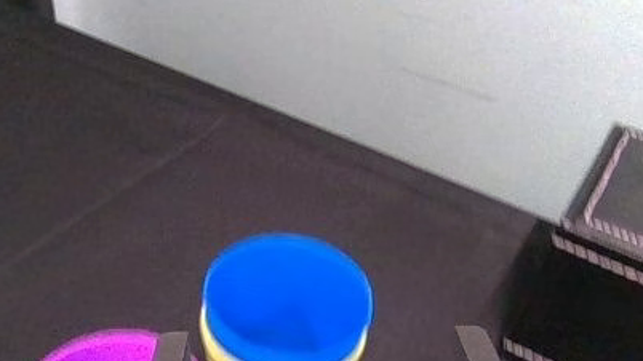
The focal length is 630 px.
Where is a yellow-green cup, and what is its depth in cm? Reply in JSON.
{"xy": [287, 310], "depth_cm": 25.7}
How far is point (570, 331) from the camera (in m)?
0.308
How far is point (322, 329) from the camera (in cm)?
25.2
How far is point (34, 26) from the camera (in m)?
0.634
